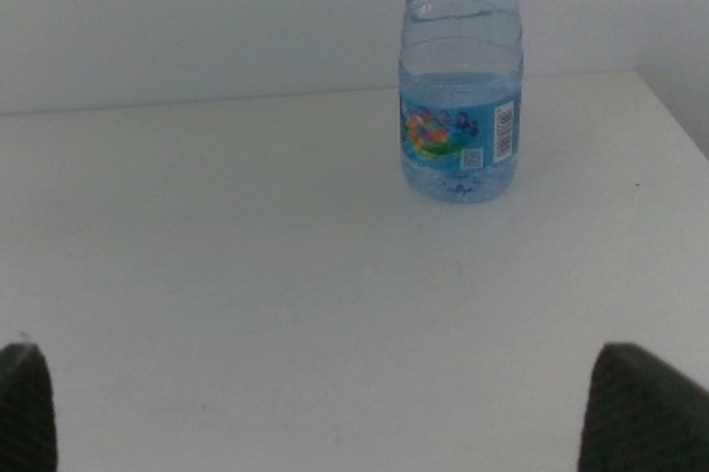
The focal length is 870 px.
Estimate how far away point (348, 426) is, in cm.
34.6
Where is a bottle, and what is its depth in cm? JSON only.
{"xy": [458, 68], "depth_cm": 45.3}
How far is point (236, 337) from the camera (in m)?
0.402
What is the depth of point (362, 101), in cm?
62.6
